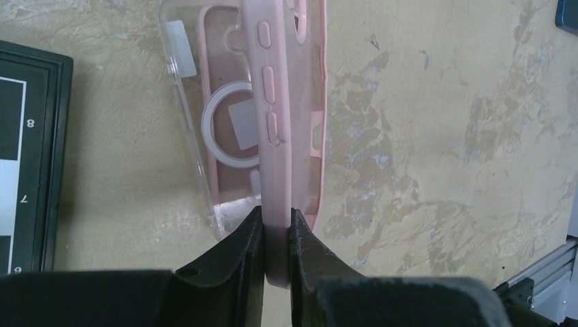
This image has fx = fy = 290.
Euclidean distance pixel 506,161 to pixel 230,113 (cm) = 40
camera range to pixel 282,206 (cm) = 11
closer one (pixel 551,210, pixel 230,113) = pixel 230,113
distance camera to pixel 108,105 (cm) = 16
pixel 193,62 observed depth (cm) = 18
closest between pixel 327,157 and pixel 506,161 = pixel 327,157
